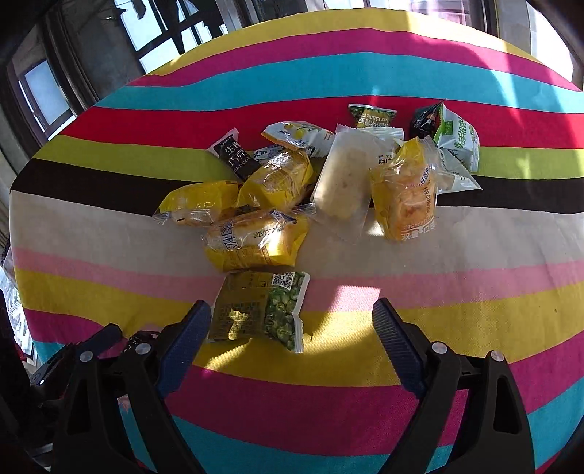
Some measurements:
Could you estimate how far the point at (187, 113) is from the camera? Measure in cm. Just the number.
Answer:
23.8
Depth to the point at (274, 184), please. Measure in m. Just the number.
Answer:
0.176
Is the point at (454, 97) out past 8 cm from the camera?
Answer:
yep
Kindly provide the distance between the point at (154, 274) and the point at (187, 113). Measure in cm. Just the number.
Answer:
21.0
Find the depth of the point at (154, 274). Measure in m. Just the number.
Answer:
0.183
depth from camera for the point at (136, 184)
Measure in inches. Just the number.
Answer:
7.8
